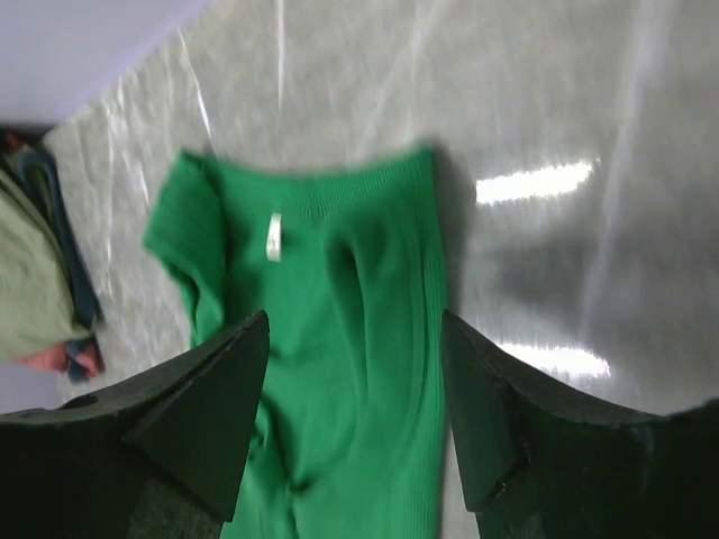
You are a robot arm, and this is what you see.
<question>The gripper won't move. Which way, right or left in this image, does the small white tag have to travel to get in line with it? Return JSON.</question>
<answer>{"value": "right"}</answer>
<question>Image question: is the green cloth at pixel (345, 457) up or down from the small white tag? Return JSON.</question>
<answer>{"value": "down"}</answer>
